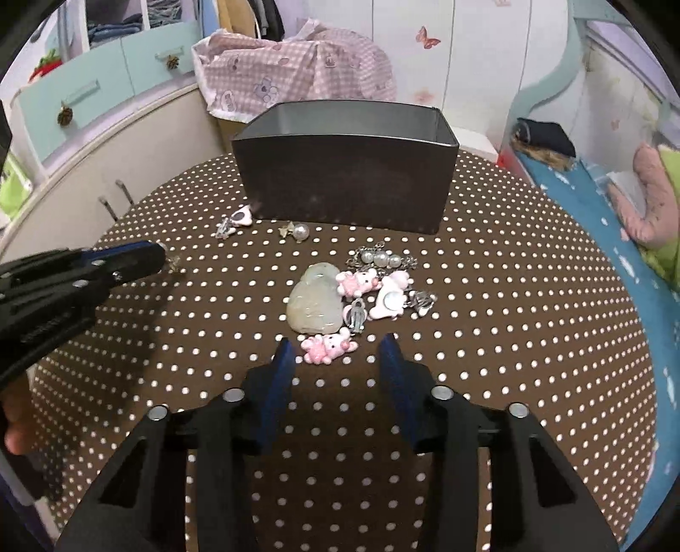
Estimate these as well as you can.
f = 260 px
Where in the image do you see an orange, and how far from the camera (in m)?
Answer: I don't see any orange in this image.
which of the pale jade pendant and the spot at pixel (x=460, y=109) does the camera see from farther away
Answer: Between the spot at pixel (x=460, y=109) and the pale jade pendant, the one that lies farther from the camera is the spot at pixel (x=460, y=109).
